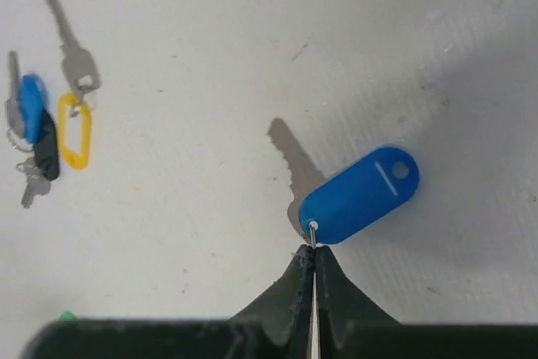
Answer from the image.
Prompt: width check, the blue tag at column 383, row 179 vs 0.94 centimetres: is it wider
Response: yep

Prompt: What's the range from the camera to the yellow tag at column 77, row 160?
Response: 23.4 centimetres

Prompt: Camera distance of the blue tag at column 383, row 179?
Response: 14.2 centimetres

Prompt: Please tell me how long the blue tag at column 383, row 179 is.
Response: 5.1 centimetres

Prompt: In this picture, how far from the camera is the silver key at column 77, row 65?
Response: 20.3 centimetres

